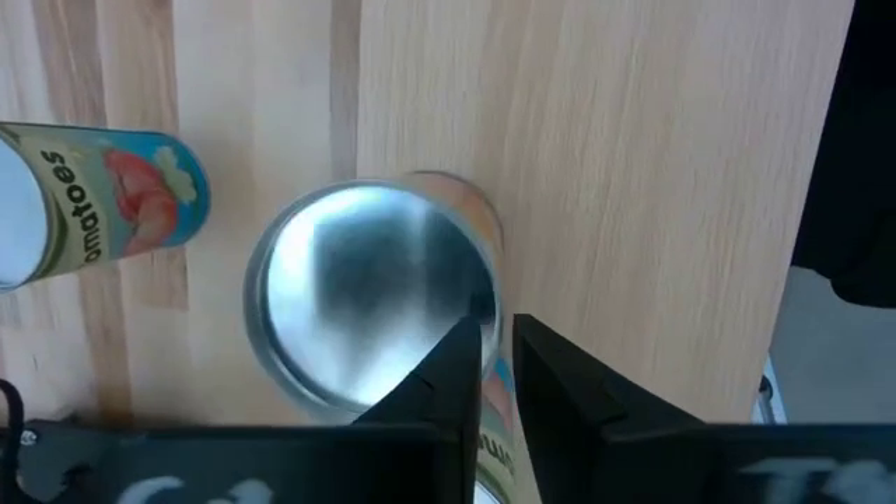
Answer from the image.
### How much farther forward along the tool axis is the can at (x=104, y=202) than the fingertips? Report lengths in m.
Around 0.088 metres to go.

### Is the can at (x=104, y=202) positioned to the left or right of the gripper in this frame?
I'm going with left.

